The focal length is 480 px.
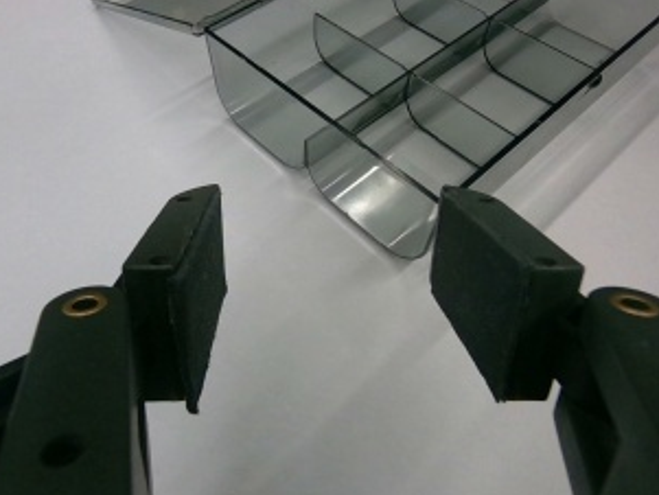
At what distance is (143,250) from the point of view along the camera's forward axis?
7.9cm

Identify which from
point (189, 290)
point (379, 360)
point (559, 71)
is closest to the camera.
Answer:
point (189, 290)

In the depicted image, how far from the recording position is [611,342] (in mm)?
65

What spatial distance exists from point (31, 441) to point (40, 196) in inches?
7.11

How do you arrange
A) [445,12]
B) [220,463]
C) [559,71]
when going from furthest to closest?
[445,12] > [559,71] > [220,463]

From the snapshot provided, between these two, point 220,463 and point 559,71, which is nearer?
point 220,463

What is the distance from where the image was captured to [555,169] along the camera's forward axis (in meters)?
0.216

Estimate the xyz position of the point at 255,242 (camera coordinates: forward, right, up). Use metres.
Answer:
(0.190, -0.030, 0.002)

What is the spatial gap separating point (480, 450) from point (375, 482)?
35 mm

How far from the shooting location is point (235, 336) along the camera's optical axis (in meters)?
0.168

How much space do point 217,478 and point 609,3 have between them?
0.966 ft

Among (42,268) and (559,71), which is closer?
(42,268)

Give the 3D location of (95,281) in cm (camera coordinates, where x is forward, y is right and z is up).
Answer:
(17.7, -9.0, -1.3)

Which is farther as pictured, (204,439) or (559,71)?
(559,71)

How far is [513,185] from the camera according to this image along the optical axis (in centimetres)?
21.0

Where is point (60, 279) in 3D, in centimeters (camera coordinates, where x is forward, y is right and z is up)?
(17.6, -10.4, -1.2)

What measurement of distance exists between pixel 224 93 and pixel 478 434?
0.554ft

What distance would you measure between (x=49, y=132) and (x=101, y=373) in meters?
0.203

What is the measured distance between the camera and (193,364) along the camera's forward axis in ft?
0.271

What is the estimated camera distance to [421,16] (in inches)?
10.31

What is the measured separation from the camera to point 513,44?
23.6 centimetres

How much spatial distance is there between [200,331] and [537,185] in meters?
0.173

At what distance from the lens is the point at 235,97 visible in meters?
0.204
